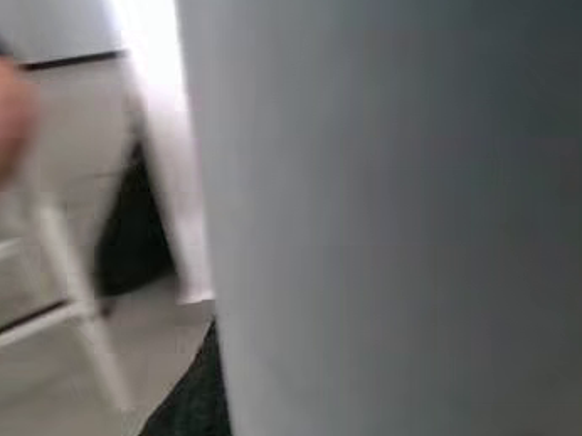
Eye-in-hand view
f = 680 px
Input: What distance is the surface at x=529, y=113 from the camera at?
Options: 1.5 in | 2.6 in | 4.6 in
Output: 1.5 in
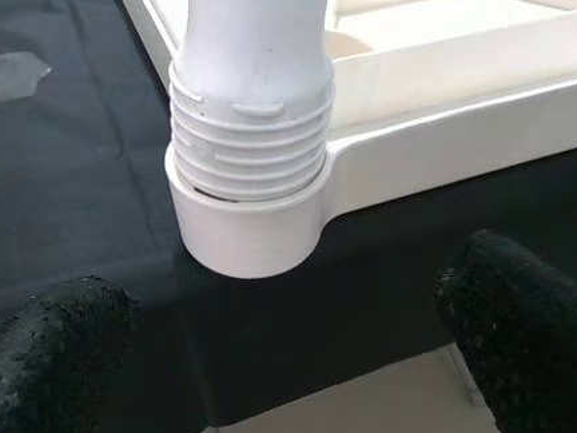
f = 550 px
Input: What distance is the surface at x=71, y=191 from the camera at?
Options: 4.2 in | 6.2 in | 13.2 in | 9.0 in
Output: 9.0 in
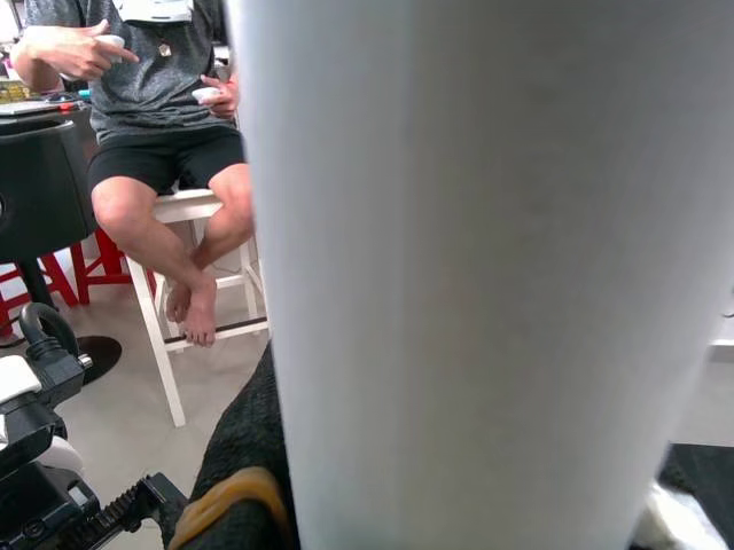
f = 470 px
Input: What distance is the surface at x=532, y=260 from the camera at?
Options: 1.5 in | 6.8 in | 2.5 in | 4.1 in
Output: 1.5 in
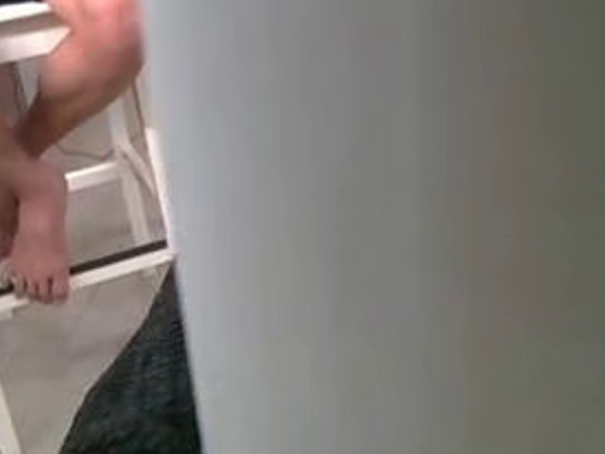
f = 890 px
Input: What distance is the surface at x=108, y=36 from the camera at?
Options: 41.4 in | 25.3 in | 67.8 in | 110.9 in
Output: 41.4 in
